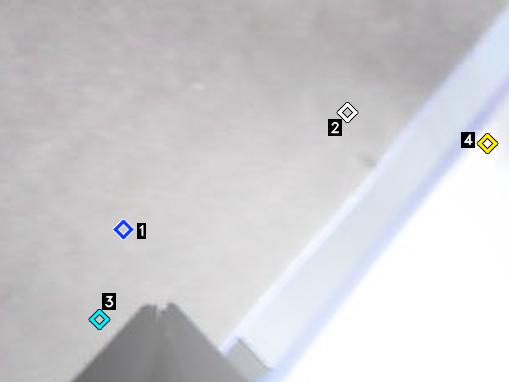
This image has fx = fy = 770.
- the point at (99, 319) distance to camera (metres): 0.317
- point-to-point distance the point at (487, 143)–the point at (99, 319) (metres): 0.255
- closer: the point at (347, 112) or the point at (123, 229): point at (123, 229)
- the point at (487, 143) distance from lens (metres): 0.459
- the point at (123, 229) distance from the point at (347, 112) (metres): 0.145
